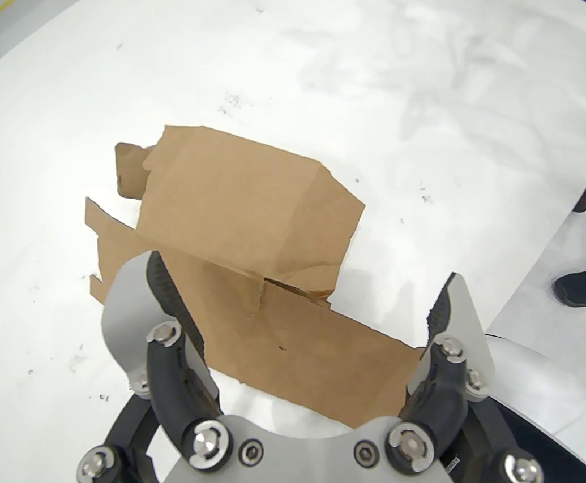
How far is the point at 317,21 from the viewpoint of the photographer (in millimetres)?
295

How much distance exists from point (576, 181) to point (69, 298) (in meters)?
0.42

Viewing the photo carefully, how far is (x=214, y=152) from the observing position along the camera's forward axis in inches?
6.69

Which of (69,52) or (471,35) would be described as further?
(69,52)

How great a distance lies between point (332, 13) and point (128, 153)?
26.3 cm

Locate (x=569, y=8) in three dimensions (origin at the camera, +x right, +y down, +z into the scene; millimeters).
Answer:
(320, -276, 278)

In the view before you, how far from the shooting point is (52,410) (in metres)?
0.18

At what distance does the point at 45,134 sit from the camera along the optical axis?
0.894 feet

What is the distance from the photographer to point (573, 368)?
674mm

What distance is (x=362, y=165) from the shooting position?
22.6 centimetres

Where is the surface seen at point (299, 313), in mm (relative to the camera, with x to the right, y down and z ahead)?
(4, 37, 138)

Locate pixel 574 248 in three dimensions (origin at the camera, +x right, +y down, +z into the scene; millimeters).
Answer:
(934, 17, 805)

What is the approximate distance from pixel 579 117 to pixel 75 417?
0.48 m

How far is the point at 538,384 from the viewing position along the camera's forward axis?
0.40m

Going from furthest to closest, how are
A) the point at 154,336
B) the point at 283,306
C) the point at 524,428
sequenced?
the point at 524,428 → the point at 283,306 → the point at 154,336

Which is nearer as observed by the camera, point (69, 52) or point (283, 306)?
point (283, 306)

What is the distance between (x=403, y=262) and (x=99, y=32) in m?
0.42

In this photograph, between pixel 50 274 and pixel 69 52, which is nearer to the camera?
pixel 50 274

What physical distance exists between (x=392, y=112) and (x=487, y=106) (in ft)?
0.28

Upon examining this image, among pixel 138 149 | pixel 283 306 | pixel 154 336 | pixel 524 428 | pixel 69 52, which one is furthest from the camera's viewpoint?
pixel 524 428

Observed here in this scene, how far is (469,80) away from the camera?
24.9cm

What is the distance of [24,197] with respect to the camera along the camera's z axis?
24.7 centimetres

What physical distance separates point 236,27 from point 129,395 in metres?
0.36
